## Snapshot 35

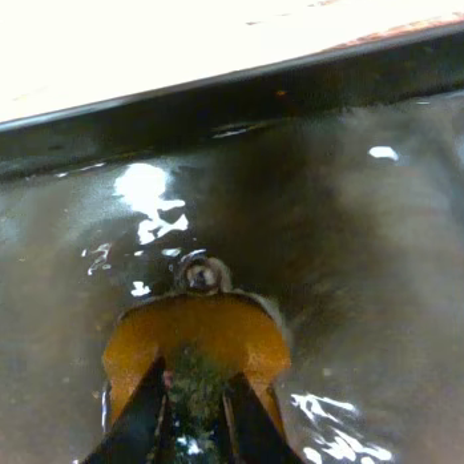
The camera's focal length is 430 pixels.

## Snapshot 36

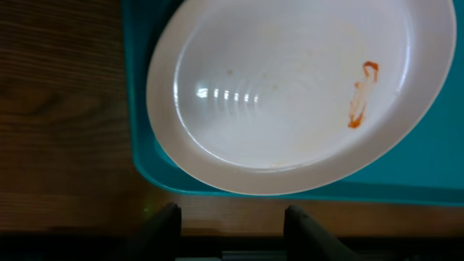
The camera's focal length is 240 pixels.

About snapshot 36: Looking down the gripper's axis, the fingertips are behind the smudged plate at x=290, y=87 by 0.088 metres.
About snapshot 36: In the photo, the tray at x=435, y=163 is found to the right of the gripper.
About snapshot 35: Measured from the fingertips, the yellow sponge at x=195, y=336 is 0.014 metres away.
